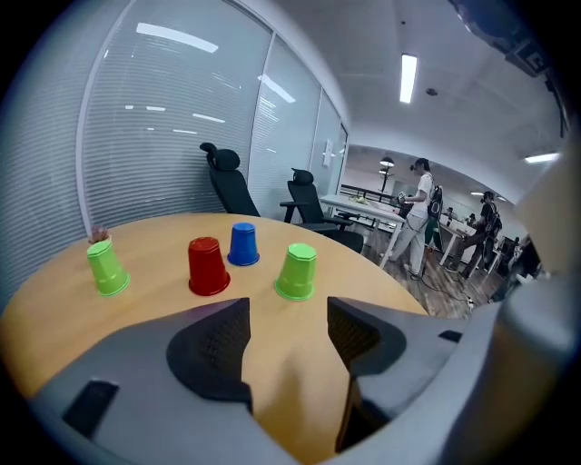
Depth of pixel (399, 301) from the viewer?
around 0.221 meters

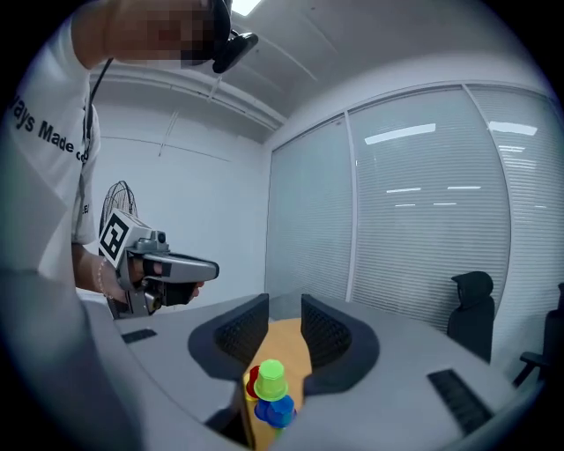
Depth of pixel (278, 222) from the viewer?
around 1.544 meters

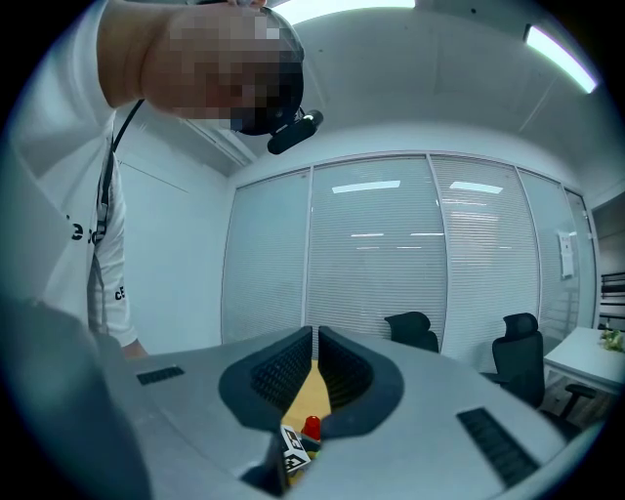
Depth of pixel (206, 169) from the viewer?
around 1.526 meters

